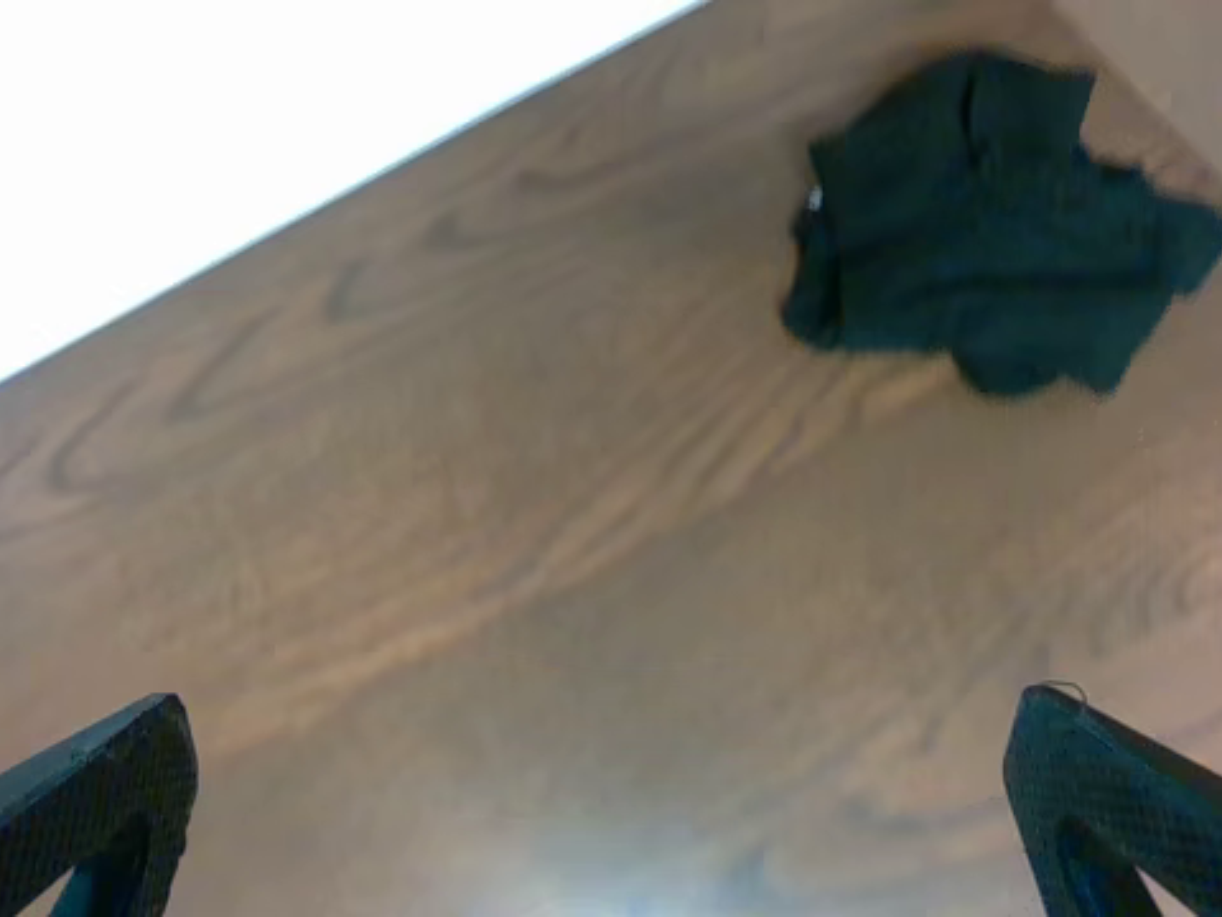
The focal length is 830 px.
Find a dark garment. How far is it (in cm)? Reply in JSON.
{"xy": [999, 250], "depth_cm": 47.4}
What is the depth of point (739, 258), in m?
0.56
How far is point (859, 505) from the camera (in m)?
0.50
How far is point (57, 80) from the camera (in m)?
0.46
